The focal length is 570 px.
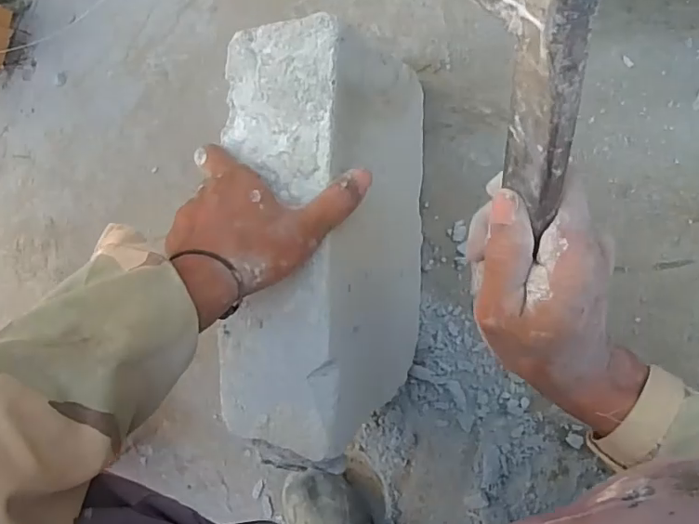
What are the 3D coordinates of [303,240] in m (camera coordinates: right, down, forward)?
(-0.029, -0.014, 0.368)

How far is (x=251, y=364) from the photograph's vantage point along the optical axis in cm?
42.7

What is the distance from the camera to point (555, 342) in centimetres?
27.6

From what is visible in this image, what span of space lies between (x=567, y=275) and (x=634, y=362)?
0.102 metres

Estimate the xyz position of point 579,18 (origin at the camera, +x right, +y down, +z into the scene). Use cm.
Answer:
(8.2, -9.0, 18.4)

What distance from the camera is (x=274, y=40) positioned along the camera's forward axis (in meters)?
0.410

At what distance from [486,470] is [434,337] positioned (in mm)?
148

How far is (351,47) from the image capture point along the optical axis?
40.7cm

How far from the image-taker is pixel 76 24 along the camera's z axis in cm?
81.5

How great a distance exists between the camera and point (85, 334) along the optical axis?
267mm

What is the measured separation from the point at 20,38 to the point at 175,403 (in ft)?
2.429

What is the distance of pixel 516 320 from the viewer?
10.93 inches

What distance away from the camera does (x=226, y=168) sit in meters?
0.401

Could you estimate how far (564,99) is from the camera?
21.1 cm

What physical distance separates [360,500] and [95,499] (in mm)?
374

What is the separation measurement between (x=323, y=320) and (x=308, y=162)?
4.38 inches

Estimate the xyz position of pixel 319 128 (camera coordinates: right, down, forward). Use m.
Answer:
(-0.022, -0.094, 0.395)
